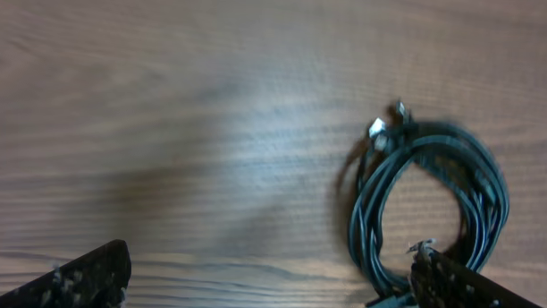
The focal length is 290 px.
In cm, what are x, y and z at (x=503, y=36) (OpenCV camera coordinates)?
(20.5, -10.5, 25.5)

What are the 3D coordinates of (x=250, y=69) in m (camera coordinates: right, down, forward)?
(-0.017, -0.062, 0.213)

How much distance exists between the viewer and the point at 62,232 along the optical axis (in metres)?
0.187

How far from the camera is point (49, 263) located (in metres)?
0.185

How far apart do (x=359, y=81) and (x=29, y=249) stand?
0.256 m

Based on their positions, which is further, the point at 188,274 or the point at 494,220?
the point at 494,220

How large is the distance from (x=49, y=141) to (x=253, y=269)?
160mm

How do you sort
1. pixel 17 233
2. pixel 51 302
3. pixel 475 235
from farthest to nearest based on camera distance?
1. pixel 475 235
2. pixel 17 233
3. pixel 51 302

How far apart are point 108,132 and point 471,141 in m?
0.265

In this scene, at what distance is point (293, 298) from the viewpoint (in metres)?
0.213

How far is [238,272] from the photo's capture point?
20.6cm

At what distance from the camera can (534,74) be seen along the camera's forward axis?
260 mm

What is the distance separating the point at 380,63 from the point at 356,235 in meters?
0.136

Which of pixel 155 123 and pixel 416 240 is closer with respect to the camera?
pixel 155 123

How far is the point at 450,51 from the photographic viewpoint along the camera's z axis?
24.4 cm

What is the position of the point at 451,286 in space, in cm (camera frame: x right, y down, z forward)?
(4.7, 3.5, 7.5)

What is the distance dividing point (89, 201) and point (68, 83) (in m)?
0.078

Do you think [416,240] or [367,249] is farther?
[416,240]

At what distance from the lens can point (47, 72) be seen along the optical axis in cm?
18.9

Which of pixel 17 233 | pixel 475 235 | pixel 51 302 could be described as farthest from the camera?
pixel 475 235

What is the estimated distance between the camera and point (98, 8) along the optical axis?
19.6 cm

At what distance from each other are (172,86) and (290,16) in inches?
4.03

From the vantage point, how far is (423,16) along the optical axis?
241 millimetres
